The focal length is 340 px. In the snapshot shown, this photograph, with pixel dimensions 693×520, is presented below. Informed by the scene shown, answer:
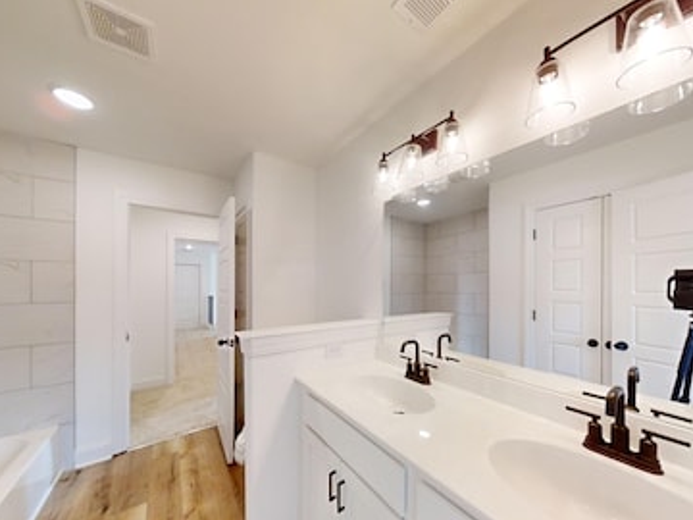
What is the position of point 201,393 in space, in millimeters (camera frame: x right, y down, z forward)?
(-1626, 1551, 3835)

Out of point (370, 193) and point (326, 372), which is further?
point (370, 193)

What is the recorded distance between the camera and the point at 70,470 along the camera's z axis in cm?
235

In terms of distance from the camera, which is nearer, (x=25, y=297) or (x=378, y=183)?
(x=378, y=183)

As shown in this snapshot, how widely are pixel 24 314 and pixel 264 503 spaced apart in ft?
7.02

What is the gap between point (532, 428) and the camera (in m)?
0.98

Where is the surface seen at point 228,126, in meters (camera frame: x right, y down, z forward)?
(-0.71, -0.81, 2.20)

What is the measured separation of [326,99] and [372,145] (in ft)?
1.29

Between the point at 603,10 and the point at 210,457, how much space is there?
3168 mm

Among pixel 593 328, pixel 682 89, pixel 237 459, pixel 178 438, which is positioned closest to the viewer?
pixel 682 89

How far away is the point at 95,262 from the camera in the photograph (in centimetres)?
260

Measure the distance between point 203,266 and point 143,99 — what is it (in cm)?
554

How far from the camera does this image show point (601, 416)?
2.93 feet

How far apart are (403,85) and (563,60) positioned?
31.6 inches

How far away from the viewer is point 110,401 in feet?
8.43

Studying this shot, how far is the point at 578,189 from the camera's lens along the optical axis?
1102mm

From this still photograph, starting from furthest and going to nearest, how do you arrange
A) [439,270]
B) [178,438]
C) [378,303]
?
[178,438]
[378,303]
[439,270]

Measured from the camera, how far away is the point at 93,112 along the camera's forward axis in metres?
2.11

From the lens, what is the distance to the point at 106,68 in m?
1.70

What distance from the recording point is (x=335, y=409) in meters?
1.23

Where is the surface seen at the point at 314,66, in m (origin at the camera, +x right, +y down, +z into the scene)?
(-0.13, -0.87, 1.64)

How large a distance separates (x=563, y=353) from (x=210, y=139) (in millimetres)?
2358

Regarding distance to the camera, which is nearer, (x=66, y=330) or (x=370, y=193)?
(x=370, y=193)
